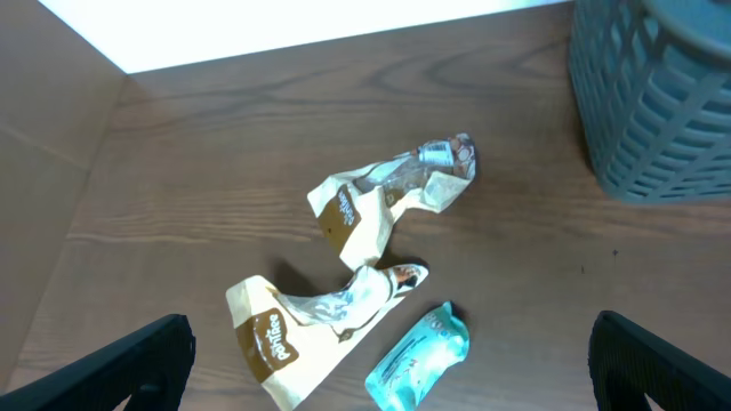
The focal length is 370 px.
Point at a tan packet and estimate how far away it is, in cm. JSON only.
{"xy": [361, 200], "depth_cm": 42.7}
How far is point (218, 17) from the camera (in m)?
0.598
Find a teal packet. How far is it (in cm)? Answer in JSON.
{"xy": [432, 347], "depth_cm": 35.5}
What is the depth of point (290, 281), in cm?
47.6
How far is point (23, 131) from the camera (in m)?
0.565
